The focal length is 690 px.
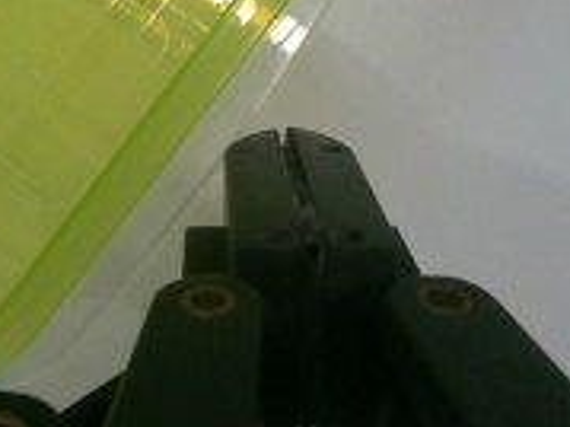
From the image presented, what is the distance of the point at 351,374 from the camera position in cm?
8.2

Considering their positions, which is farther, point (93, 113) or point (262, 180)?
point (93, 113)

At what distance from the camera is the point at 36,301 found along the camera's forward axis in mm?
135

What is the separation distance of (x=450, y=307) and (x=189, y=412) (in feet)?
0.099

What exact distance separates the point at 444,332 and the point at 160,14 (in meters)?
0.111

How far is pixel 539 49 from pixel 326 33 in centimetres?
4.5

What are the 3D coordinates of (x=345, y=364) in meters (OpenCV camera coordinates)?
(0.007, 0.017, 0.082)

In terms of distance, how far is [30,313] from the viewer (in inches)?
5.31

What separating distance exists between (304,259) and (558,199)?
0.084 m

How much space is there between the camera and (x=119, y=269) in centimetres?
14.1

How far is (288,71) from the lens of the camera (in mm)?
148

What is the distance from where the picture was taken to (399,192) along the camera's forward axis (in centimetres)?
14.7

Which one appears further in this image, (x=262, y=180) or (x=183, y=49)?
(x=183, y=49)

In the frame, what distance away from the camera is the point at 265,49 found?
0.148 meters

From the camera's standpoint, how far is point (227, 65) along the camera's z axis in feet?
0.472

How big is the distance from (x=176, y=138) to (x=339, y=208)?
6.2cm

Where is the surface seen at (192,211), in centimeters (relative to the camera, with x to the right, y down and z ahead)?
(-1.9, -0.1, 14.3)

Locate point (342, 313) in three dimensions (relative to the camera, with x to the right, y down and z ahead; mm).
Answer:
(6, 11, 80)

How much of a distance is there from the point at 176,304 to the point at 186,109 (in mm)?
77

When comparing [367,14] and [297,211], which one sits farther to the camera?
[367,14]

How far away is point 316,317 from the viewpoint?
8.1cm
